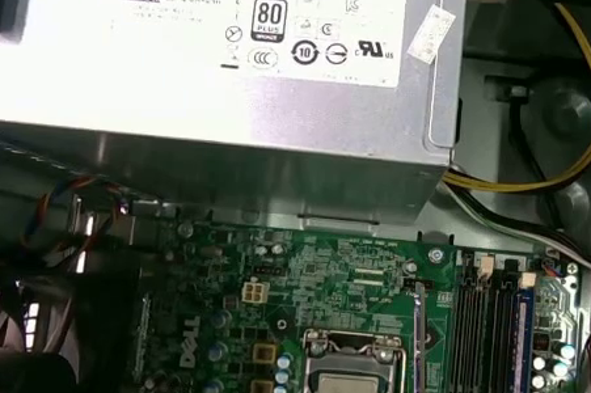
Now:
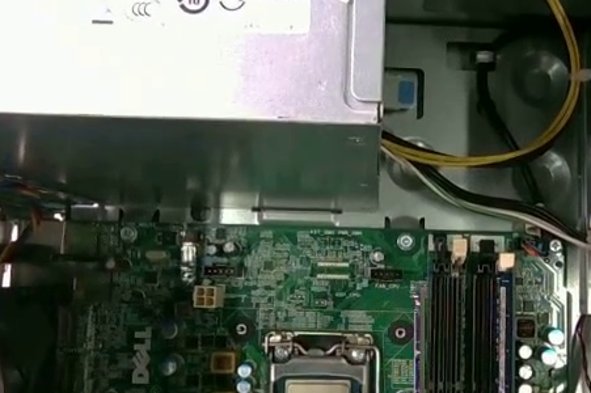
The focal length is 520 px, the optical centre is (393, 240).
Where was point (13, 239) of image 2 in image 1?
[90, 228]
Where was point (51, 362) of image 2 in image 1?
[121, 342]
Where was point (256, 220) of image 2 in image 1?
[300, 226]
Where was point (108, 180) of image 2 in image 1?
[185, 184]
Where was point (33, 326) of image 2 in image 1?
[109, 309]
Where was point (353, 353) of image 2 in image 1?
[382, 353]
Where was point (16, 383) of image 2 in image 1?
[91, 359]
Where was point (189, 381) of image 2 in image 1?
[231, 368]
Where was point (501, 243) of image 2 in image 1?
[523, 262]
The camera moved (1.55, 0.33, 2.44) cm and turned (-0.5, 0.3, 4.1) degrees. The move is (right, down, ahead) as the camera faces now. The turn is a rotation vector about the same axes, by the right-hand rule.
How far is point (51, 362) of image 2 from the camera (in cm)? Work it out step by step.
In image 1: (121, 342)
Lens distortion: small
Without the rotation = (121, 342) rotated by (0.5, -0.3, -4.1) degrees = (126, 357)
Parallax in x = 126 − 51 = 75 px
Pixels from centre = 126 − 393 = -267 px
Depth = (focal length × move right − pixels from centre × move ahead) / parallax = (520 × 1.55 − (-267) × 2.44) / 75 = (806 − (-651.48)) / 75 = 1457.48 / 75 = 19.4 cm
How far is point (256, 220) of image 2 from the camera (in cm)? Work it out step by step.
In image 1: (300, 226)
Lens distortion: small
Without the rotation = (300, 226) rotated by (0.5, -0.3, -4.1) degrees = (296, 228)
Parallax in x = 296 − 256 = 40 px
Pixels from centre = 296 − 393 = -97 px
Depth = (focal length × move right − pixels from centre × move ahead) / parallax = (520 × 1.55 − (-97) × 2.44) / 40 = (806 − (-236.68)) / 40 = 1042.68 / 40 = 26.1 cm
